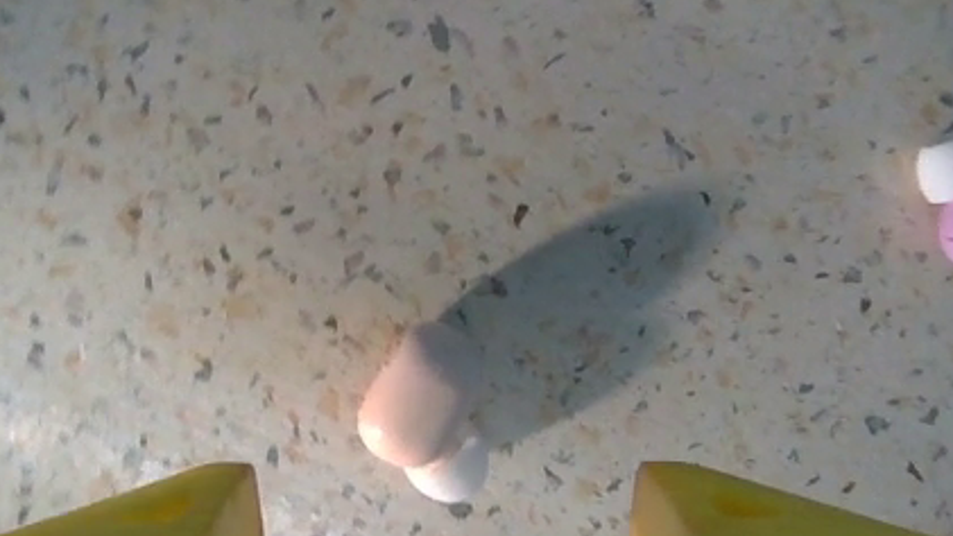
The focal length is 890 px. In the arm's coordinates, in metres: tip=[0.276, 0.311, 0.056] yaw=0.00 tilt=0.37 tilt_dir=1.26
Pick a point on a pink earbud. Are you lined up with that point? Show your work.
Pink earbud: at (415, 403)
Where the gripper would land: (414, 388)
Offset right in the picture ≈ 0.000 m
Offset up in the picture ≈ -0.002 m
Picture right, in the arm's axes = (cos(yaw), sin(yaw)) = (cos(0.00), sin(0.00)) = (1.000, 0.000)
Picture up, in the arm's axes = (-sin(yaw), cos(yaw)) = (0.000, 1.000)
Move = offset right × picture right + offset up × picture up = 0.000 × (1.000, 0.000) + (-0.002) × (0.000, 1.000) = (0.000, -0.002) m
Target = tip + move = (0.276, 0.311) + (0.000, -0.002) = (0.276, 0.309) m
Length of the move = √(0.000² + (-0.002)²) = 0.002 m
Lined up (within 0.02 m)? 0.002 < 0.02, so yes
